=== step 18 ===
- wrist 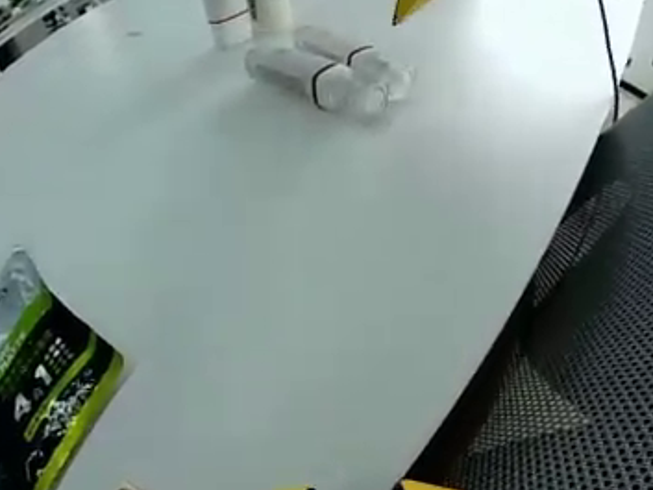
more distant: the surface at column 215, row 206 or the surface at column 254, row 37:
The surface at column 254, row 37.
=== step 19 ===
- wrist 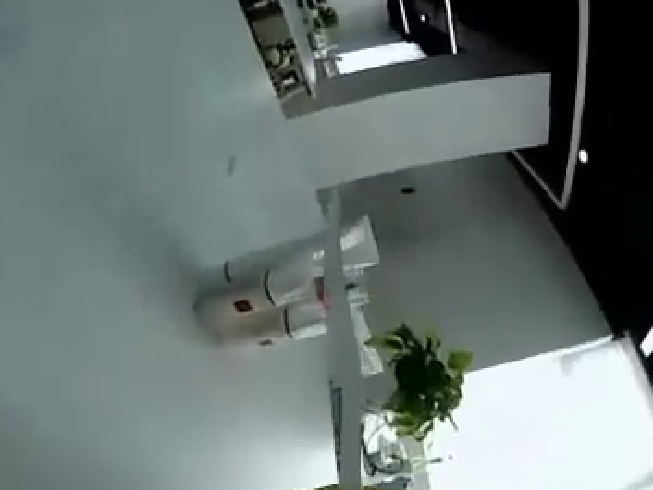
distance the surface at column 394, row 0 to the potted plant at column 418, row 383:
6116 millimetres.
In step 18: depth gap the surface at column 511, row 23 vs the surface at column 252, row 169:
145 millimetres.
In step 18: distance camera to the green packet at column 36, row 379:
156 millimetres.
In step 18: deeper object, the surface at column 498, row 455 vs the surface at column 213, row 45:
The surface at column 213, row 45.
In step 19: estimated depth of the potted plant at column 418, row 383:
1135 millimetres.
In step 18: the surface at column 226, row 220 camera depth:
205 millimetres.
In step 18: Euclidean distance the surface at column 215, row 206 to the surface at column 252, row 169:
33 millimetres.
